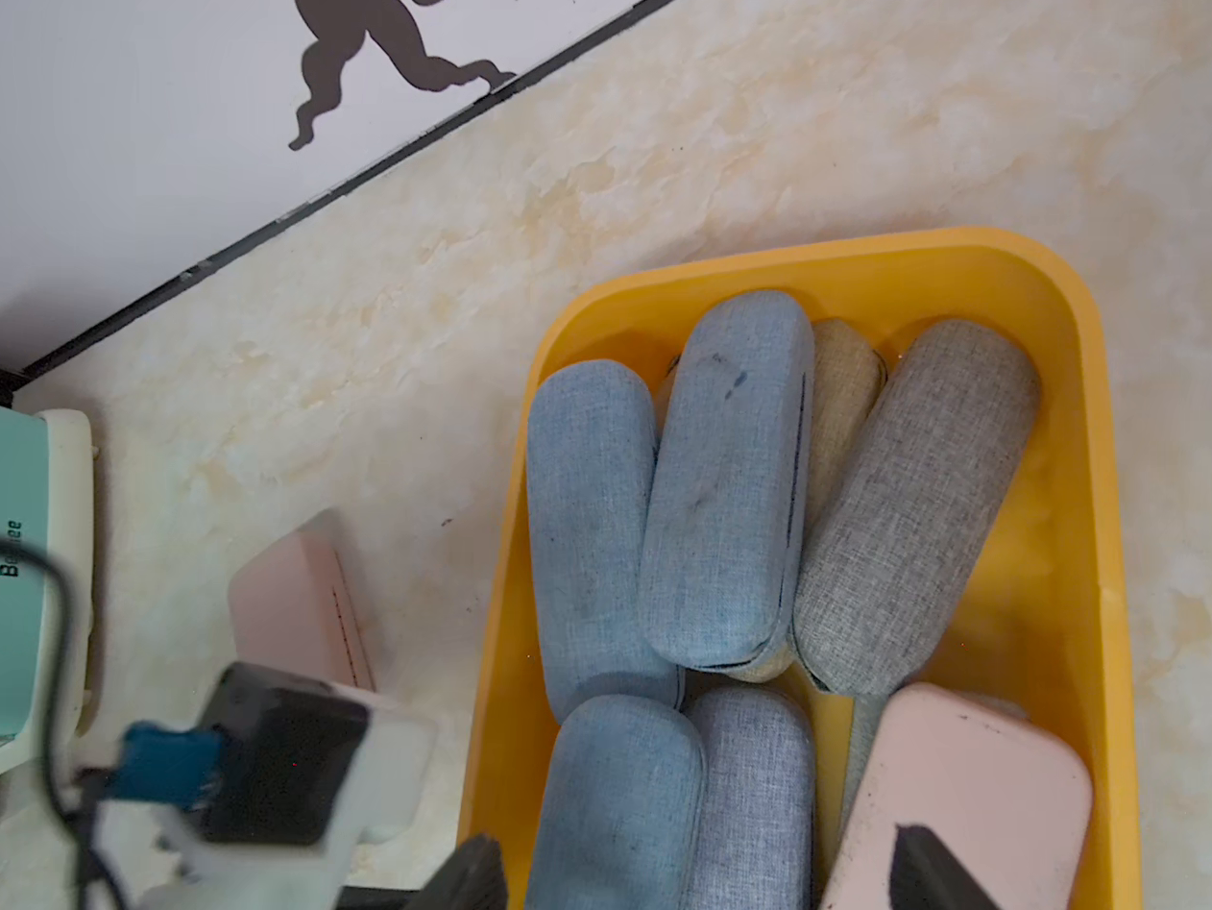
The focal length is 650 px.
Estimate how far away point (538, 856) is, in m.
0.259
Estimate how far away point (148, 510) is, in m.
0.548
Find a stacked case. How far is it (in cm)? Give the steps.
Position in the image: (724, 490)
Endpoints: (709, 671), (748, 293)
Span in pixels = √((748 − 709)² + (671 − 293)²) = 380 px
Actual span ≈ 15.9 cm
Depth = focal length × actual span ÷ span in pixels = 650 × 15.9 ÷ 380 = 27.2 cm
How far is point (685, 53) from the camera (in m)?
0.448
